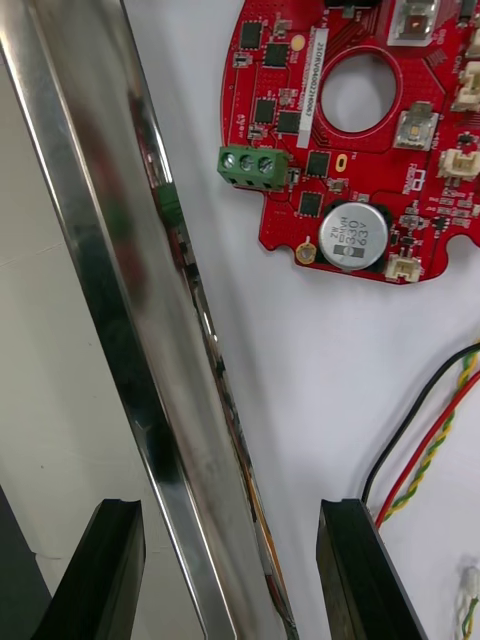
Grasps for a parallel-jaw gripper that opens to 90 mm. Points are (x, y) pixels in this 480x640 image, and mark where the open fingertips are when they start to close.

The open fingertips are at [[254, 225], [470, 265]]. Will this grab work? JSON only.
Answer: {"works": true}

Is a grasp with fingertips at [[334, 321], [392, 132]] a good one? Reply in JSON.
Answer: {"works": true}

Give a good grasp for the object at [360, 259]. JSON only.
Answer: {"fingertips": [[296, 229], [424, 240]]}

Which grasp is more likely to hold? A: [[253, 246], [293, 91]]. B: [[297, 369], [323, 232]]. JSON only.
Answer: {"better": "A", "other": "misses"}

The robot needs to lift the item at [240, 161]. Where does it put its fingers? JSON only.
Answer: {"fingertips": [[254, 230], [266, 108]]}

